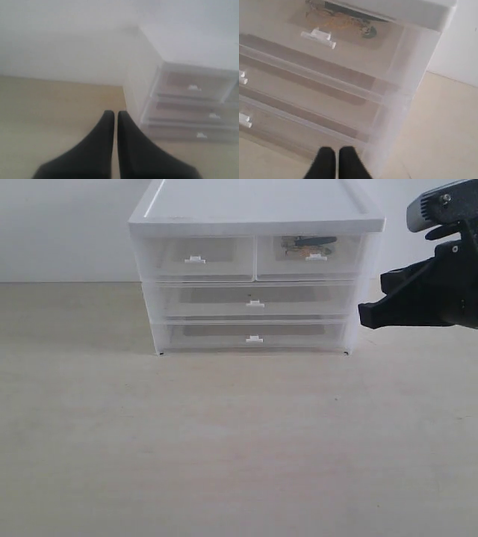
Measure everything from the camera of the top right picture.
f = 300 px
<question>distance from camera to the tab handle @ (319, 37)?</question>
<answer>About 263mm</answer>
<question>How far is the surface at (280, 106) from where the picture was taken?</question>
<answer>About 331mm</answer>
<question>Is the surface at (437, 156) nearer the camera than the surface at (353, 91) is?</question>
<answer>No</answer>
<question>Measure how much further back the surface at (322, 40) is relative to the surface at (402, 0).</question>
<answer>About 60mm</answer>
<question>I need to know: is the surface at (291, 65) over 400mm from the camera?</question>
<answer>No</answer>
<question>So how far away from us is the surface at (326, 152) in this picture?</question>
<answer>About 109mm</answer>
